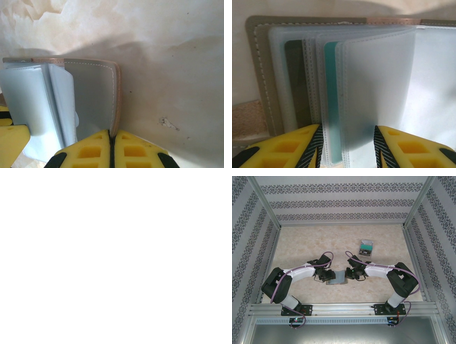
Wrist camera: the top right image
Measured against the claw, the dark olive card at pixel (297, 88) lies left.
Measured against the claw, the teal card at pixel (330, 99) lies left.
